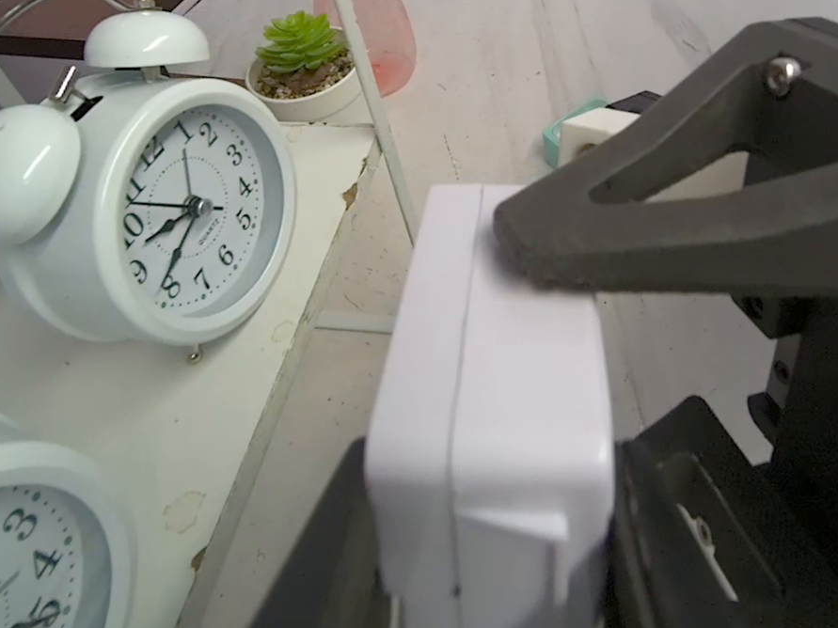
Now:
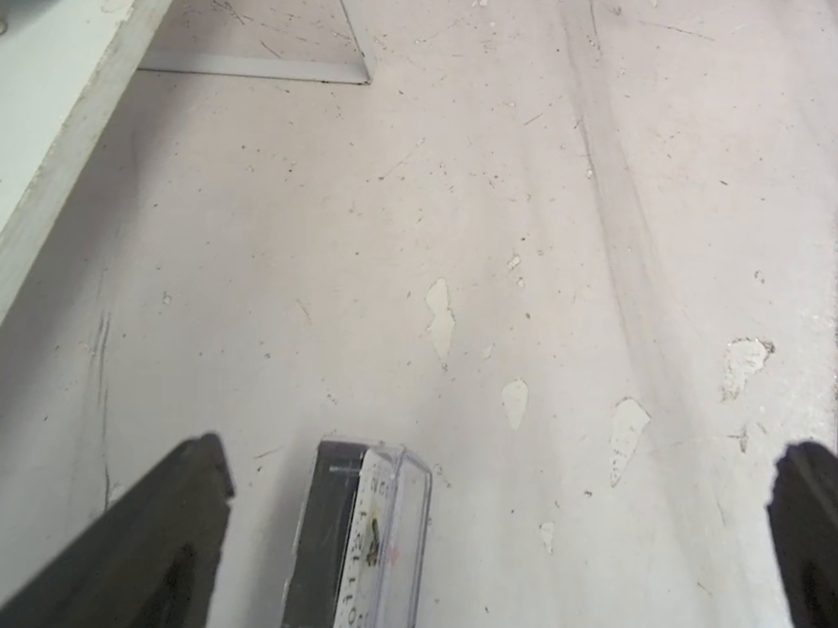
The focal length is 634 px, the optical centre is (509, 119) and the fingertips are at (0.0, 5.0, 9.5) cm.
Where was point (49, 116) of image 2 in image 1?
[238, 436]
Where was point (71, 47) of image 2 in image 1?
[251, 373]
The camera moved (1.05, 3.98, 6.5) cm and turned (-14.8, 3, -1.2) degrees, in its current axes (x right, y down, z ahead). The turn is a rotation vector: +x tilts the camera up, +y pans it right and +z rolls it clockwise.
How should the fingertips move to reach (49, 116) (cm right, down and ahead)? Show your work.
In image 1: (238, 436)
Lens distortion: small
Without the rotation = (238, 436) rotated by (14.8, -3, 1.2) degrees = (219, 250)
Parallax in x = 219 - 49 = 170 px
Pixels from centre = 219 - 509 = -290 px
Depth = (focal length · move right - pixels from centre · move ahead) / parallax = (634 · 1.05 - (-290) · 6.5) / 170 = (665.7 - (-1885)) / 170 = 2550.7 / 170 = 15.0 cm
Right of the camera = (x - centre x) · depth / focal length = (49 - 509) · 15.0 / 634 = -10.9 cm
Down from the camera = (y - centre y) · depth / focal length = (116 - 119) · 15.0 / 634 = -0.1 cm
Offset = (right, down, depth) - fingertips = (-10.9, -0.1, 15.0) - (0.0, 5.0, 9.5) = (-10.9, -5.1, 5.5) cm
Between the fingers? no
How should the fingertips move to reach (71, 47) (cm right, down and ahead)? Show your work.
In image 1: (251, 373)
Lens distortion: small
Without the rotation = (251, 373) rotated by (14.8, -3, 1.2) degrees = (226, 195)
Parallax in x = 226 - 71 = 155 px
Pixels from centre = 226 - 509 = -283 px
Depth = (focal length · move right - pixels from centre · move ahead) / parallax = (634 · 1.05 - (-283) · 6.5) / 155 = (665.7 - (-1839.5)) / 155 = 2505.2 / 155 = 16.2 cm
Right of the camera = (x - centre x) · depth / focal length = (71 - 509) · 16.2 / 634 = -11.2 cm
Down from the camera = (y - centre y) · depth / focal length = (47 - 119) · 16.2 / 634 = -1.8 cm
Offset = (right, down, depth) - fingertips = (-11.2, -1.8, 16.2) - (0.0, 5.0, 9.5) = (-11.2, -6.8, 6.7) cm
Between the fingers? no
